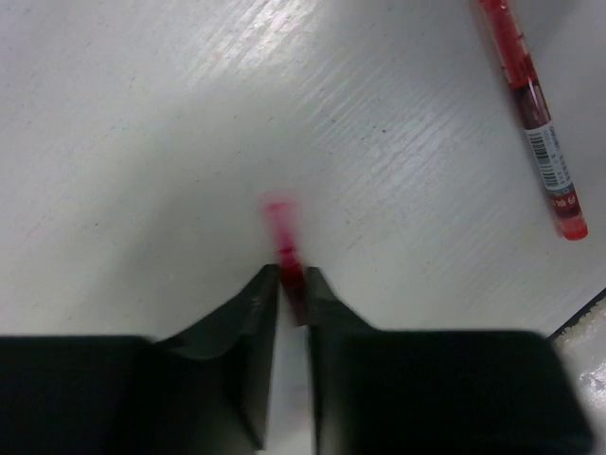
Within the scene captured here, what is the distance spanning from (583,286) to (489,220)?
2.75 inches

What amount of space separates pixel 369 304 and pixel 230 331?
92 millimetres

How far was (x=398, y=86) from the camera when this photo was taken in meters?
0.134

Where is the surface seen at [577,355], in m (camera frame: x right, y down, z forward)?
(0.141, 0.064, 0.190)

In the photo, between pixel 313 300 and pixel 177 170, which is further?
pixel 177 170

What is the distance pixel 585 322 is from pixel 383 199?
0.133 m

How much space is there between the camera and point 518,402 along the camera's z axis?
0.031 m

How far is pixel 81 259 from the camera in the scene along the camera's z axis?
135 millimetres

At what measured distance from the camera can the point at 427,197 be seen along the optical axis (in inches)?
5.93

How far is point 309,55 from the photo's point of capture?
12.6cm

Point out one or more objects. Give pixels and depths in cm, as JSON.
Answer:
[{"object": "red pen", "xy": [281, 228], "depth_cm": 14.4}]

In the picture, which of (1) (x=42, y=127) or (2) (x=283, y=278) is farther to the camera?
(2) (x=283, y=278)

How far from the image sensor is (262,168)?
13.6 cm

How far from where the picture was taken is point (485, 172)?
0.151m

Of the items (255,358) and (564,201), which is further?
(564,201)

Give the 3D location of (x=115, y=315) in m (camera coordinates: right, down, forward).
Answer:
(-0.075, 0.033, 0.144)

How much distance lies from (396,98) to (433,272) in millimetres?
76

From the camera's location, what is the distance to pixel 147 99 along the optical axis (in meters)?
0.122
